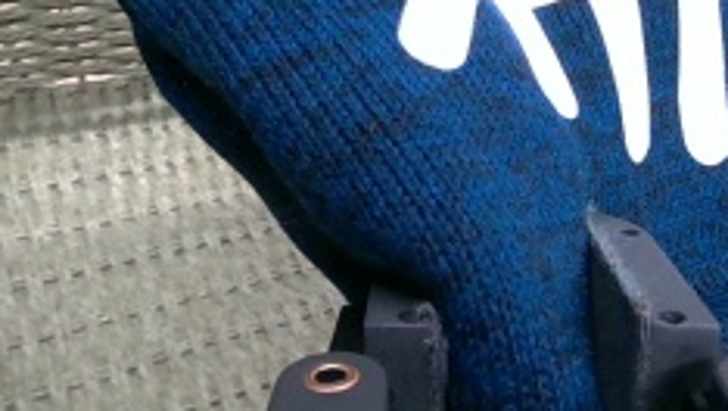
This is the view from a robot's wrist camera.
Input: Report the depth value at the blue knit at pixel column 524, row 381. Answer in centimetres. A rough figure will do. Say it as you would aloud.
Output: Eight centimetres
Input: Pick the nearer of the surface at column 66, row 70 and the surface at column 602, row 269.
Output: The surface at column 602, row 269
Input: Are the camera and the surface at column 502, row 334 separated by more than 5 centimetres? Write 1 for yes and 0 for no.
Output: 1
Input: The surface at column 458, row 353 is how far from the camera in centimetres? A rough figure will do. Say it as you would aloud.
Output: Eight centimetres
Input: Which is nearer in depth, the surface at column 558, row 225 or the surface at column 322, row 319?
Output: The surface at column 558, row 225
